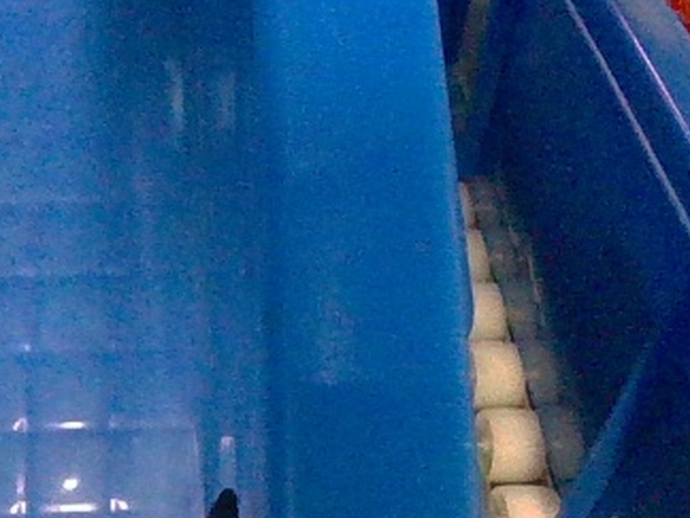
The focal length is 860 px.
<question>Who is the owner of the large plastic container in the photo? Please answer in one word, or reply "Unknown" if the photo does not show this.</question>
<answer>Unknown</answer>
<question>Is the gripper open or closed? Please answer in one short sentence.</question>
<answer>It cannot be determined from the photo whether the gripper is open or closed.</answer>
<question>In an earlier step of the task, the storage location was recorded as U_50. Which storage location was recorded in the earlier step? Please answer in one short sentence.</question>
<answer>The recorded storage location was U_50.</answer>
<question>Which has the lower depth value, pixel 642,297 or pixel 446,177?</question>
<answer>Pixel 446,177.</answer>
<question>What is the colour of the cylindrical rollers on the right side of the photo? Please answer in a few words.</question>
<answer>Cream or off-white.</answer>
